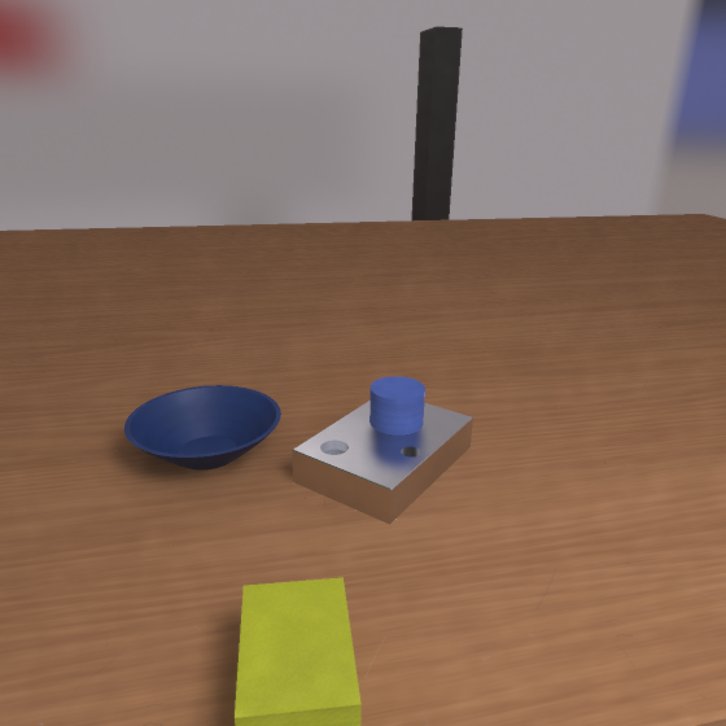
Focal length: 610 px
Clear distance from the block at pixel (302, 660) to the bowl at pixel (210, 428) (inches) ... 4.3
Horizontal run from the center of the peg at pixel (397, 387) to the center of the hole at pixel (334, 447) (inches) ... 2.0
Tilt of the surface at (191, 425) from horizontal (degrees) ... 41
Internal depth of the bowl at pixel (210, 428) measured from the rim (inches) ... 1.0
